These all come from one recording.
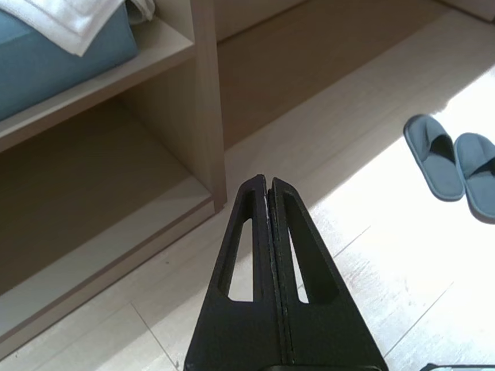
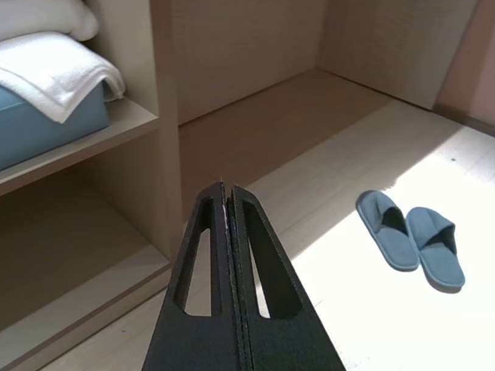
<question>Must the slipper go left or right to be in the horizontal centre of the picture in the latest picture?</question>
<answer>left</answer>
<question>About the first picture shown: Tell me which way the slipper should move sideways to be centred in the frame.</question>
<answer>left</answer>
